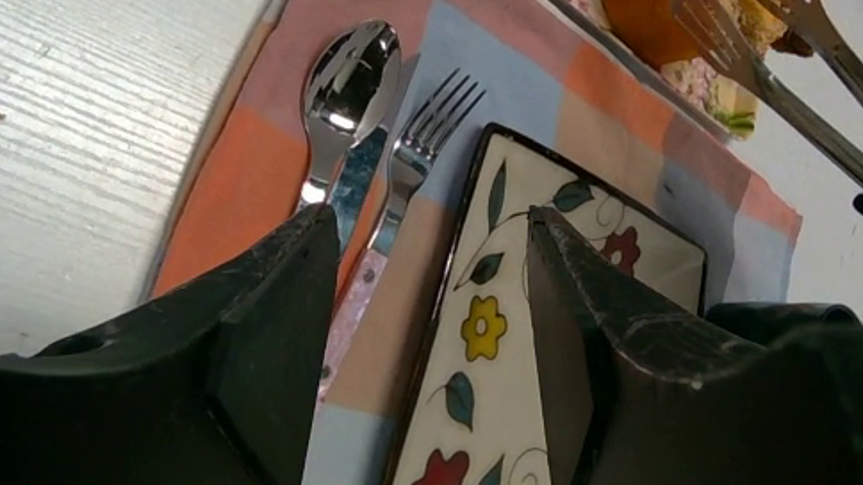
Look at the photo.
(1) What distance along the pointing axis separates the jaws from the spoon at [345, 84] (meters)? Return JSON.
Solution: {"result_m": 0.135}
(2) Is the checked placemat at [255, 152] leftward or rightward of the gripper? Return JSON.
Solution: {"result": "left"}
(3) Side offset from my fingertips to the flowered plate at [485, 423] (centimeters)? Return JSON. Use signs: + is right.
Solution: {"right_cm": 2.0}
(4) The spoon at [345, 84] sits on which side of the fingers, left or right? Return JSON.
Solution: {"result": "left"}
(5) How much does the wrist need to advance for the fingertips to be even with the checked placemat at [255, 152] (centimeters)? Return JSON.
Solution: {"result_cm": 10.1}
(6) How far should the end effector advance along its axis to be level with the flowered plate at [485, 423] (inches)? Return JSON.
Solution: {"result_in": 1.3}
